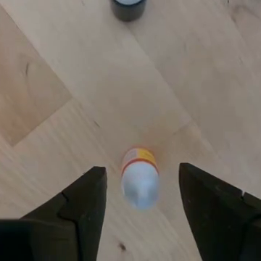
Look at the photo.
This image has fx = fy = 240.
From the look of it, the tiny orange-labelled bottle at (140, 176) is 10.1 centimetres from the camera.
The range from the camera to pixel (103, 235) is 14.4 centimetres.
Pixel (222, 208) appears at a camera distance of 7.0 centimetres.
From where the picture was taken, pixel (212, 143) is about 13.5 centimetres away.
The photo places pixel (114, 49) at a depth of 12.6 centimetres.
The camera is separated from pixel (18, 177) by 13.7 centimetres.
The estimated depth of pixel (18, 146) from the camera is 13.4 centimetres.
